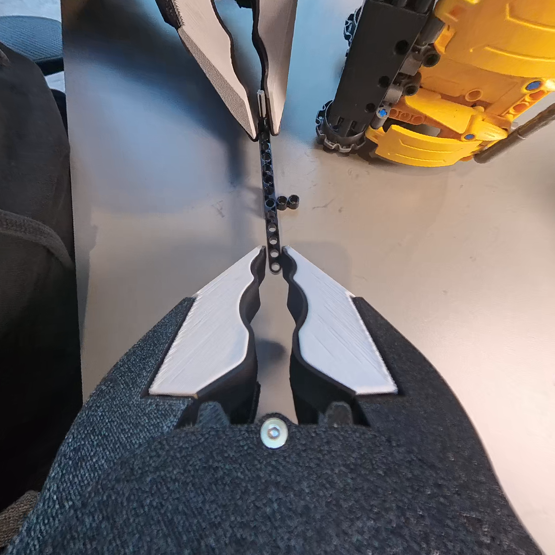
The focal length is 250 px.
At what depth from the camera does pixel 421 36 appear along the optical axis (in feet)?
0.32

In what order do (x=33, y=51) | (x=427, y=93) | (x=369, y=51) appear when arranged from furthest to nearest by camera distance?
(x=33, y=51) → (x=427, y=93) → (x=369, y=51)

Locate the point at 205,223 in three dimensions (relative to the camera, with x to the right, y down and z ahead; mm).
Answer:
(-52, -39, 174)

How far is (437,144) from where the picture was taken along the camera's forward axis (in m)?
0.14

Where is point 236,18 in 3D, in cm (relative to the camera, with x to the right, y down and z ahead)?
(-3.5, -22.0, 20.6)

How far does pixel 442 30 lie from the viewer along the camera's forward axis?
0.09 m

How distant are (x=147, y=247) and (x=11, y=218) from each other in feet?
0.21

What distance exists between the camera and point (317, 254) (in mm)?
169

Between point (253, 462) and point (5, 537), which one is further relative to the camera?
point (5, 537)

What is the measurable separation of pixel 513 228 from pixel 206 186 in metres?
0.22

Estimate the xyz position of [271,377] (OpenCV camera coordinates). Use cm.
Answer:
(-0.4, 6.3, 15.5)

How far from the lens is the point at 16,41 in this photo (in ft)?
0.94

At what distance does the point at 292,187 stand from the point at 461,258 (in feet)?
0.41

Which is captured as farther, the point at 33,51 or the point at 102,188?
the point at 33,51

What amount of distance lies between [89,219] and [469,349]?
271 millimetres

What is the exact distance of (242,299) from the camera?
0.09 meters

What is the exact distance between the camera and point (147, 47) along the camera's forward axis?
0.20 metres

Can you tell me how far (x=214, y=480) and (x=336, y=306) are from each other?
6.2cm

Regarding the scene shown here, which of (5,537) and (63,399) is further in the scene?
(5,537)

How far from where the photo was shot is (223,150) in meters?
0.18

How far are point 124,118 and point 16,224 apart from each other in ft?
0.38

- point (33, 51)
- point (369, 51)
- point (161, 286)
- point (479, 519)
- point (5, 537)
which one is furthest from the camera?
point (33, 51)

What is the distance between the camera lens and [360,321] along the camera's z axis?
8.5 cm
